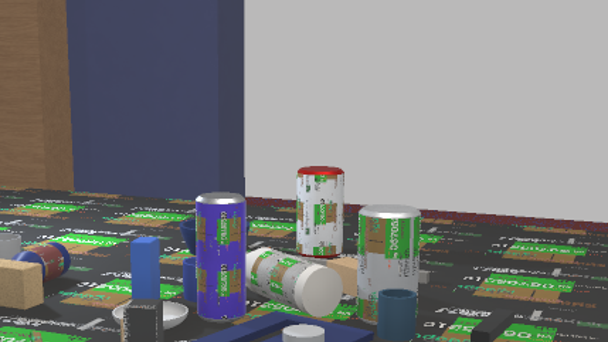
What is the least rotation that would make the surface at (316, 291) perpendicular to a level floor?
0°
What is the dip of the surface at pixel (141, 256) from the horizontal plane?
90°
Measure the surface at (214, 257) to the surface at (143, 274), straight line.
11.7 cm
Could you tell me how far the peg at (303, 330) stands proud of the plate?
1.0 cm
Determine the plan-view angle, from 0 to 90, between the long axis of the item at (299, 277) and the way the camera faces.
36°
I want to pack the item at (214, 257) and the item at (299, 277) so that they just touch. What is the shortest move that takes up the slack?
3.7 cm
